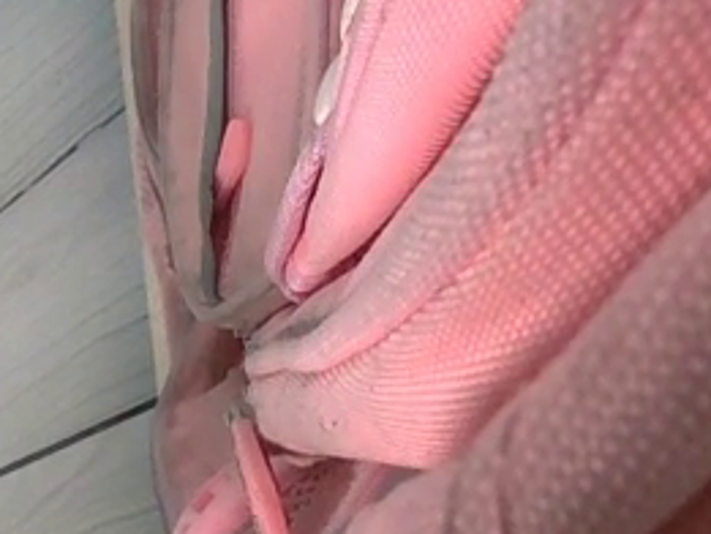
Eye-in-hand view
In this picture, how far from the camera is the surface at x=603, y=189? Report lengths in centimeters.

approx. 7.5cm

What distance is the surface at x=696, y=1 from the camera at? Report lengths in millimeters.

approx. 68mm

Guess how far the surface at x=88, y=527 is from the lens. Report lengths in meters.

approx. 0.784m

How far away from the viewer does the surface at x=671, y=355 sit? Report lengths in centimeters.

approx. 6.1cm

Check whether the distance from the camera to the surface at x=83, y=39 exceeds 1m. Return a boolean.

false

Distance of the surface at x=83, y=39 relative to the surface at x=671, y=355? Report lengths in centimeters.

approx. 83.0cm

